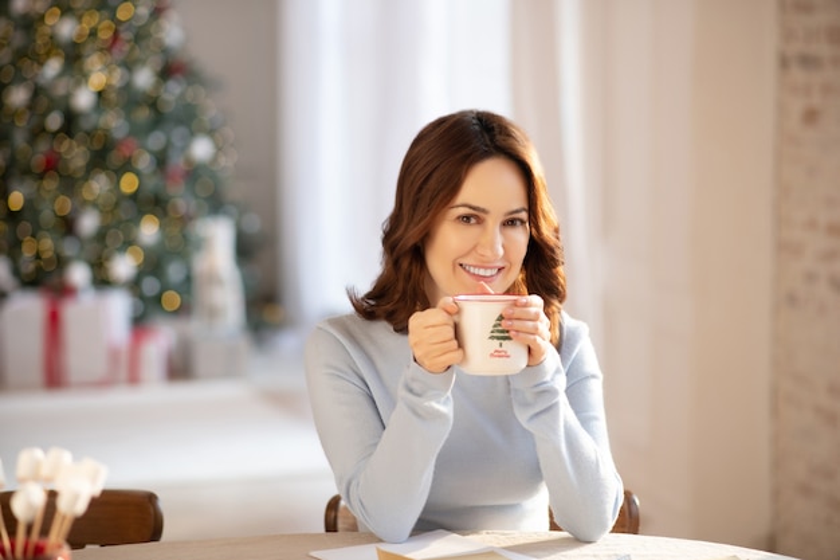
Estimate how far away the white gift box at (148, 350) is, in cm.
757.7
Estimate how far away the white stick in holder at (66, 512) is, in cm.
233.5
